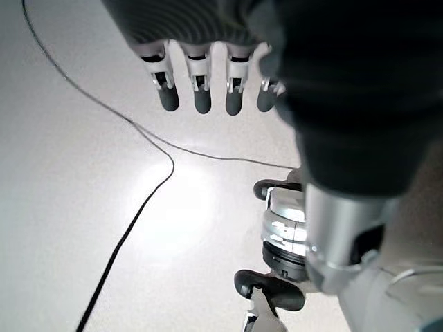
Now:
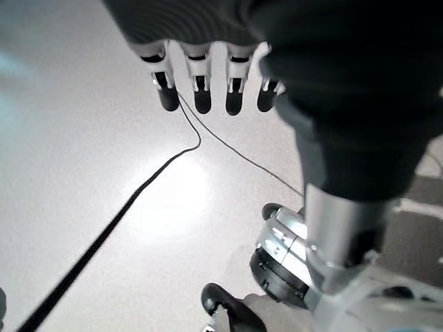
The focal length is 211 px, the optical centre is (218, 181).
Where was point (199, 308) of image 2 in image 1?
[237, 298]
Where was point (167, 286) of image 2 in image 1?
[201, 294]
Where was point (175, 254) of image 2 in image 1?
[195, 264]
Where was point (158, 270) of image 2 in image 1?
[186, 285]
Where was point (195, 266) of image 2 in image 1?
[217, 266]
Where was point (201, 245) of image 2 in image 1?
[214, 246]
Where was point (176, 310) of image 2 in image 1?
[218, 310]
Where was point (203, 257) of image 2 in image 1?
[221, 255]
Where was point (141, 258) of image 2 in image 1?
[166, 282]
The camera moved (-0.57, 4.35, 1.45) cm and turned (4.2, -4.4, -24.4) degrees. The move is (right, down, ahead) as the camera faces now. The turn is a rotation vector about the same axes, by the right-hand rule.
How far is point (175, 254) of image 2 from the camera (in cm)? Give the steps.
In image 1: (195, 264)
Lens distortion: small
With the camera's turn undone = (195, 264) rotated by (-4.2, 4.4, 24.4) degrees = (174, 267)
Disparity in y = 267 − 254 = 13 px
Pixels from centre = 267 − 181 = 86 px
Depth = (focal length × move down − pixels from centre × move ahead) / disparity = (211 × 4.35 − 86 × 1.45) / 13 = (917.85 − 124.7) / 13 = 793.15 / 13 = 61.0 cm
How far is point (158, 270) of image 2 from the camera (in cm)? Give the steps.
In image 1: (186, 285)
Lens distortion: small
With the camera's turn undone = (186, 285) rotated by (-4.2, 4.4, 24.4) degrees = (157, 283)
Disparity in y = 283 − 270 = 13 px
Pixels from centre = 283 − 181 = 102 px
Depth = (focal length × move down − pixels from centre × move ahead) / disparity = (211 × 4.35 − 102 × 1.45) / 13 = (917.85 − 147.9) / 13 = 769.95 / 13 = 59.2 cm
